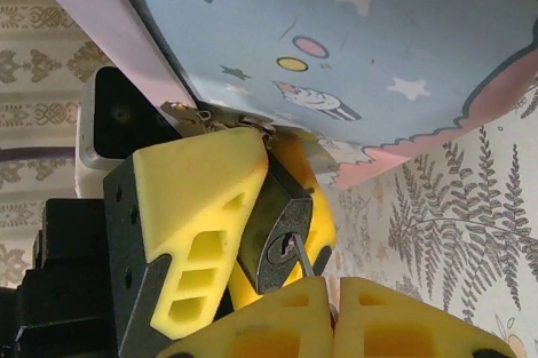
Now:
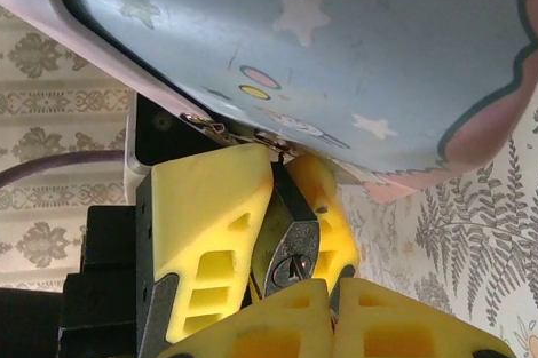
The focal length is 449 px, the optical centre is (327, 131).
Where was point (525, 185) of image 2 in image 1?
[498, 171]
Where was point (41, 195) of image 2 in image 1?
out of view
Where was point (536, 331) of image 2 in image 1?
[515, 329]
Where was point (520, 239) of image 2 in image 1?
[494, 230]
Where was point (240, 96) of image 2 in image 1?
moved
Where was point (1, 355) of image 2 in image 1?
out of view
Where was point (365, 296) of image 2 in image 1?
on the gripper
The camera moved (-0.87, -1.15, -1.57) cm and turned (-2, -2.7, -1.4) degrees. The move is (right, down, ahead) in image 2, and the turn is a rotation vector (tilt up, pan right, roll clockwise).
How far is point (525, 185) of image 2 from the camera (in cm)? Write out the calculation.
Match in image 1: (498, 171)
Lens distortion: small
Without the rotation = (498, 171) rotated by (2, 2.7, 1.4) degrees = (521, 160)
Parallax in y = 160 - 185 = -25 px
Pixels from centre = 160 - 131 = 29 px
Depth = (focal length * move down - pixels from centre * move ahead) / parallax = (449 * (-1.15) - 29 * (-1.57)) / (-25) = (-516.35 - (-45.53)) / (-25) = -470.82 / (-25) = 18.8 cm
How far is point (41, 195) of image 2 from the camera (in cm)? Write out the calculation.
Match in image 1: out of view, so can't triangulate
Depth ≈ 65.9 cm
